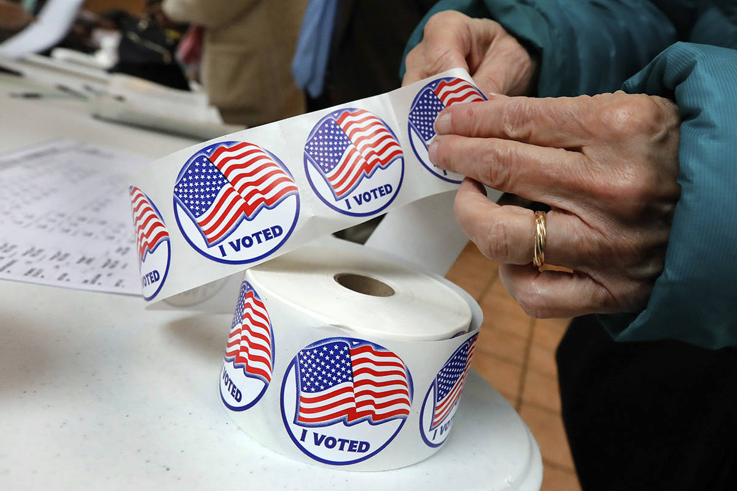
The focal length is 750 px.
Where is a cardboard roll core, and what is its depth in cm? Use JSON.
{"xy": [364, 284], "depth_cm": 31.9}
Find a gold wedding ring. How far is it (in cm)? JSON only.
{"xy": [539, 239], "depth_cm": 26.4}
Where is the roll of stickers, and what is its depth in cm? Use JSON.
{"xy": [328, 302], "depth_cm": 26.4}
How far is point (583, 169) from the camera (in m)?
0.258
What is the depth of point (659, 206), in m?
0.256
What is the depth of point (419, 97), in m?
0.314
